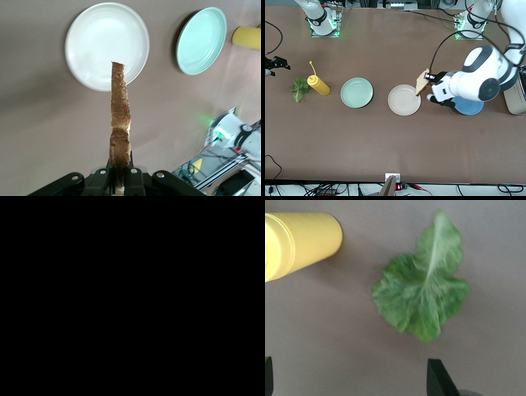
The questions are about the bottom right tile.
For the lettuce at (426, 284), is its width over 200 mm? No.
What is the distance between the camera and the lettuce at (426, 284) (mm)? It's roughly 342 mm from the lens.
